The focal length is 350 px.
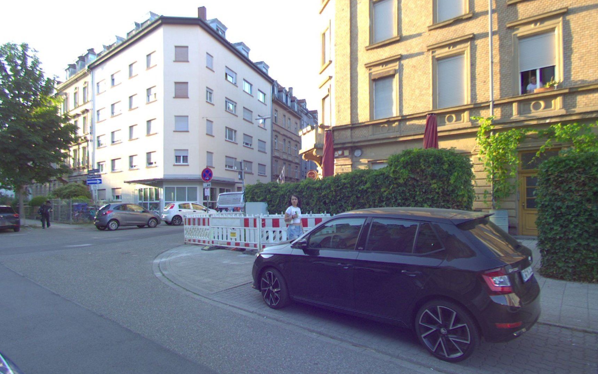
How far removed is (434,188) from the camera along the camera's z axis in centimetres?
795

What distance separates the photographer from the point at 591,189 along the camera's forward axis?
250 inches

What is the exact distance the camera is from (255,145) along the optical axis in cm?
3981

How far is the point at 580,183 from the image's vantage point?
645 centimetres

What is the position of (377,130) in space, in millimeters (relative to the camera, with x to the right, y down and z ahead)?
(3685, -2574, 16652)

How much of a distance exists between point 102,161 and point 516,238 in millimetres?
40174

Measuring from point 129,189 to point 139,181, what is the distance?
4307 millimetres

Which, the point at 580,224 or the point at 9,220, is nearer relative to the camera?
the point at 580,224

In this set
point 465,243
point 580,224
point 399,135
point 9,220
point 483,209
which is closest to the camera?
point 465,243

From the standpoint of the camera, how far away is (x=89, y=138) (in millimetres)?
38402

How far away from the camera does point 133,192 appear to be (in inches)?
1255

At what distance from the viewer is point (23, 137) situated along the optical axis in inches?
740

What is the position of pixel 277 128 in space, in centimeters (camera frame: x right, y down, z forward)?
(-285, -760, 4652)

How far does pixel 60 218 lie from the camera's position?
2456 cm

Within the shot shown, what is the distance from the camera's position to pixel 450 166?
25.6 feet

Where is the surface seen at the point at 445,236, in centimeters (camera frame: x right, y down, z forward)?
(150, 49, 362)

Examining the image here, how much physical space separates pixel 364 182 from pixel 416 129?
752 cm

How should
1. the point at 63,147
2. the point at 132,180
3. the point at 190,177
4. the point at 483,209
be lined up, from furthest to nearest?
1. the point at 132,180
2. the point at 190,177
3. the point at 63,147
4. the point at 483,209

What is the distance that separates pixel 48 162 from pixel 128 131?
1288 centimetres

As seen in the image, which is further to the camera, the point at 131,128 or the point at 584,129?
the point at 131,128

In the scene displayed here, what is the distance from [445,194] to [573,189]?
2.20m

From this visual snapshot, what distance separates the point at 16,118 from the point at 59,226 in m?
7.10

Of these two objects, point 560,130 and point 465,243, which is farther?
point 560,130
